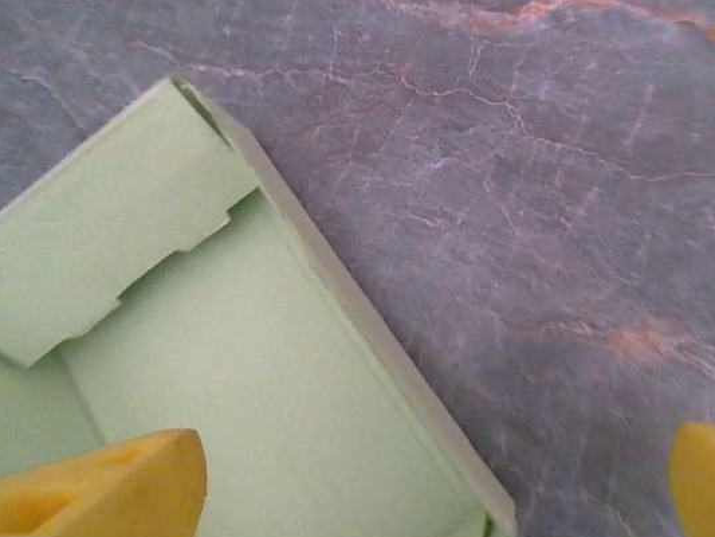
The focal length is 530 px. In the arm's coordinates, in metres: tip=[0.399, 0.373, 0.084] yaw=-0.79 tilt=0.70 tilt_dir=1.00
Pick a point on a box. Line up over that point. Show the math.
Box: pixel (175, 293)
Spot straight below the gripper: (471, 420)
Error right in the picture ≈ -0.101 m
Error up in the picture ≈ 0.040 m
Picture right, in the arm's axes = (cos(yaw), sin(yaw)) = (cos(-0.79), sin(-0.79)) = (0.704, -0.710)
Picture up, in the arm's axes = (-sin(yaw), cos(yaw)) = (0.710, 0.704)
Move = error right * picture right + error up * picture up = -0.101 * (0.704, -0.710) + 0.040 * (0.710, 0.704) = (-0.043, 0.100) m
Target = tip + move = (0.399, 0.373) + (-0.043, 0.100) = (0.356, 0.473) m
Distance to move = sqrt((-0.043)^2 + 0.100^2) = 0.109 m
Lined up to begin with (within 0.02 m)? 0.109 >= 0.02, so no
